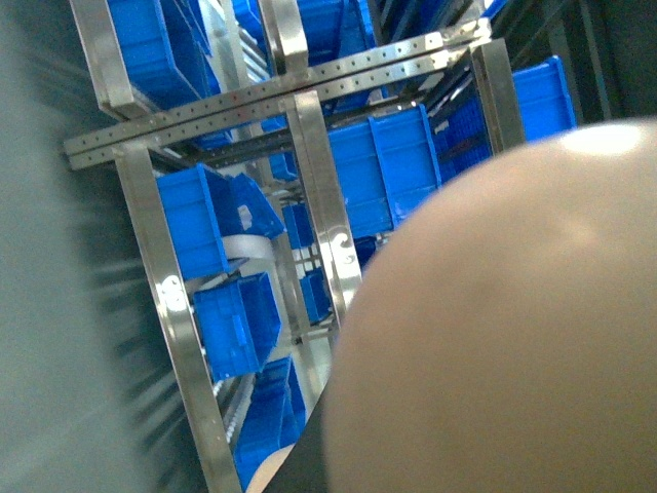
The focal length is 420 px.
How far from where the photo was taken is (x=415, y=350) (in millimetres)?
57

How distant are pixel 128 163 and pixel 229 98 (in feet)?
1.23

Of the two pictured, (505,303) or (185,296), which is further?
(185,296)

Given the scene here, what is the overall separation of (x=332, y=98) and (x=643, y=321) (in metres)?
1.36

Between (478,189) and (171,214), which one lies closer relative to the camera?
(478,189)

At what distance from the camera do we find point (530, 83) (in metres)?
1.13

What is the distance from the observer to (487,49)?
114.9cm

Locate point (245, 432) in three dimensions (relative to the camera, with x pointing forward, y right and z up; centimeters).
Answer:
(158.3, -36.0, -68.9)

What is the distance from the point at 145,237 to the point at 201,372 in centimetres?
44.6

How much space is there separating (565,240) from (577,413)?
20 mm

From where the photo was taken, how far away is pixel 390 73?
1283 millimetres

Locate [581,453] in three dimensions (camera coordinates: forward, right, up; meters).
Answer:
(0.046, 0.027, -0.023)

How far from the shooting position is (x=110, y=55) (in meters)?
1.22

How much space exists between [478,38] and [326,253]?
2.505ft

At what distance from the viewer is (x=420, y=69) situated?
1.24m

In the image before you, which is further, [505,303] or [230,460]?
[230,460]

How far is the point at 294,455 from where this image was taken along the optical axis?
0.09m

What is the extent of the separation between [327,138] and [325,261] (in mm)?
358

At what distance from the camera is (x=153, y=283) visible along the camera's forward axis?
4.016 ft

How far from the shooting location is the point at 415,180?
4.061 feet

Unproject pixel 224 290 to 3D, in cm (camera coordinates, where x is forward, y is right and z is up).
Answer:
(138.1, -38.5, -11.9)
